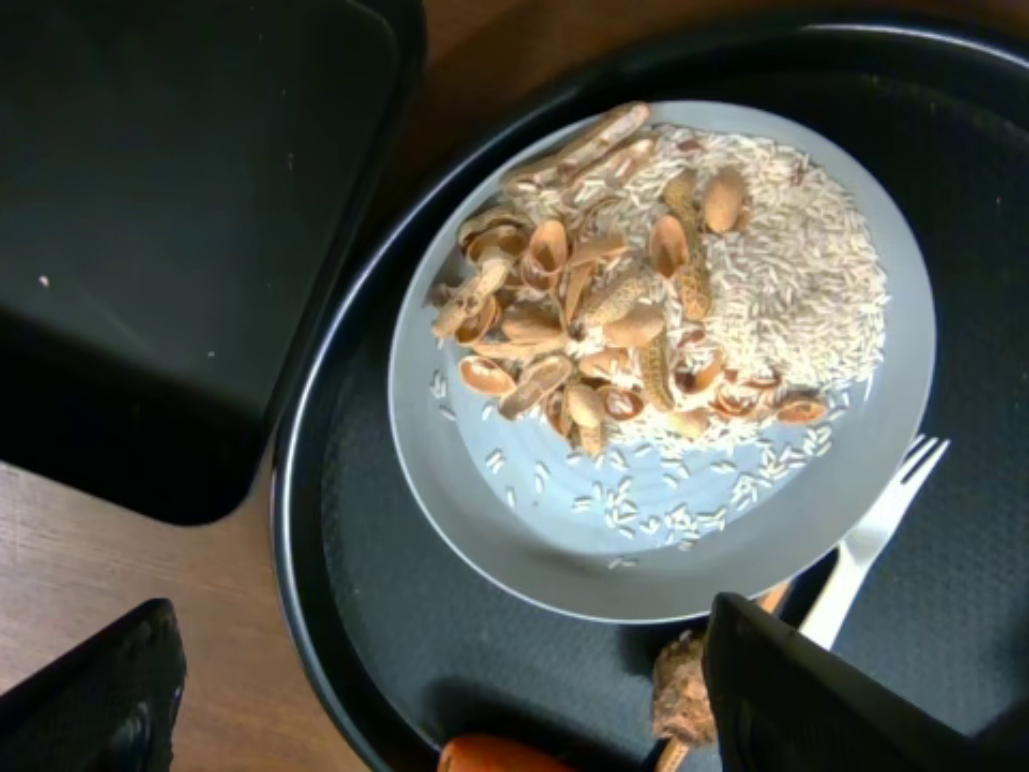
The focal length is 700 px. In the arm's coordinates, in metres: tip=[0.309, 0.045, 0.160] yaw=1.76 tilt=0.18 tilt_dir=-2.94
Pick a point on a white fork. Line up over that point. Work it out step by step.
White fork: pixel (865, 543)
Where the gripper would land: (447, 360)
Gap right in the image ≈ 0.165 m
Gap up in the image ≈ -0.072 m
Image right, in the arm's axes = (cos(yaw), sin(yaw)) = (cos(1.76), sin(1.76)) = (-0.188, 0.982)
Image up, in the arm's axes = (-sin(yaw), cos(yaw)) = (-0.982, -0.188)
Move = gap right * image right + gap up * image up = 0.165 * (-0.188, 0.982) + (-0.072) * (-0.982, -0.188) = (0.040, 0.176) m
Target = tip + move = (0.309, 0.045) + (0.040, 0.176) = (0.349, 0.221) m
Distance to move = sqrt(0.040^2 + 0.176^2) = 0.180 m
Lined up before moving (within 0.02 m)? 0.180 >= 0.02, so no
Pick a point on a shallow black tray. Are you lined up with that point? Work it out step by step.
Shallow black tray: pixel (989, 131)
Where the gripper would land: (447, 360)
Gap right in the image ≈ 0.183 m
Gap up in the image ≈ 0.081 m
Image right, in the arm's axes = (cos(yaw), sin(yaw)) = (cos(1.76), sin(1.76)) = (-0.188, 0.982)
Image up, in the arm's axes = (-sin(yaw), cos(yaw)) = (-0.982, -0.188)
Move = gap right * image right + gap up * image up = 0.183 * (-0.188, 0.982) + 0.081 * (-0.982, -0.188) = (-0.114, 0.164) m
Target = tip + move = (0.309, 0.045) + (-0.114, 0.164) = (0.195, 0.209) m
Distance to move = sqrt((-0.114)^2 + 0.164^2) = 0.200 m
Lined up (within 0.02 m)? 0.200 >= 0.02, so no
